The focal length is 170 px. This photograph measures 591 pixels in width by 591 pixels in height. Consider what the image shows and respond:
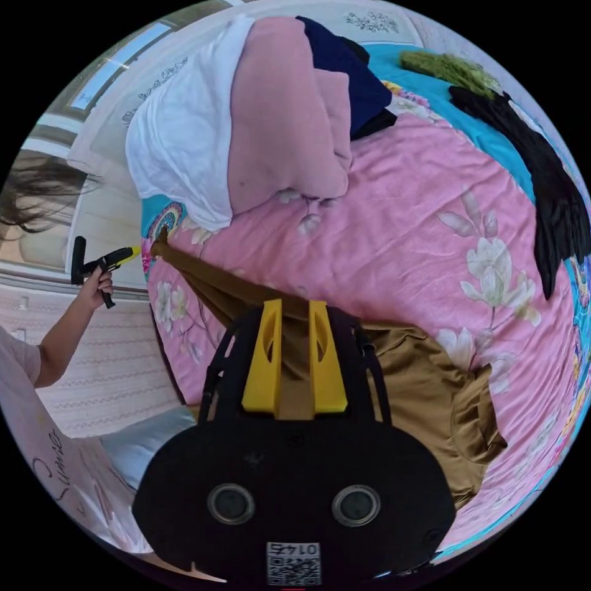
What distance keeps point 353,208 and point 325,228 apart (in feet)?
0.15

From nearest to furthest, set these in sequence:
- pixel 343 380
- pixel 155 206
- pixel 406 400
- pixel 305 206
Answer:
pixel 343 380
pixel 406 400
pixel 305 206
pixel 155 206

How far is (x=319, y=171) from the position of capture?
164 millimetres

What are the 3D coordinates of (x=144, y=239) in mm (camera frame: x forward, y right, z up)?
(474, -543, 206)

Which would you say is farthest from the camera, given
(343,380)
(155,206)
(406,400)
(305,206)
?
(155,206)

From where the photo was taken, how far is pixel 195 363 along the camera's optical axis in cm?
30.9

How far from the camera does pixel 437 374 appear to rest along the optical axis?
159 millimetres

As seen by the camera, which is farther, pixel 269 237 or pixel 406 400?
pixel 269 237

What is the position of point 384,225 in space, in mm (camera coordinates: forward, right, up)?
(195, 112, 89)

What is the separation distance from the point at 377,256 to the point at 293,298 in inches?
4.75

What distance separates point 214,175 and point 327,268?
19.4 centimetres

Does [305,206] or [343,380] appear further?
[305,206]

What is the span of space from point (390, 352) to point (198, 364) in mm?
343

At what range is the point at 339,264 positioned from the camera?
21.6cm

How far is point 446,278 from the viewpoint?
0.16 m

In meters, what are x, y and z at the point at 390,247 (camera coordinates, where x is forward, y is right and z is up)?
(0.190, 0.116, 0.060)

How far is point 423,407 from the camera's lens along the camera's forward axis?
160 mm

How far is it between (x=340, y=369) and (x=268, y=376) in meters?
0.03

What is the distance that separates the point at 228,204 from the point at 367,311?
0.850 ft

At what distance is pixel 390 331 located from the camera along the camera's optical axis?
0.587 ft

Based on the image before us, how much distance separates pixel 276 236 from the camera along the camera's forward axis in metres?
0.26

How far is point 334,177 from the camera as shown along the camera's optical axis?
0.18 m

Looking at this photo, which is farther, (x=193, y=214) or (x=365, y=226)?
(x=193, y=214)
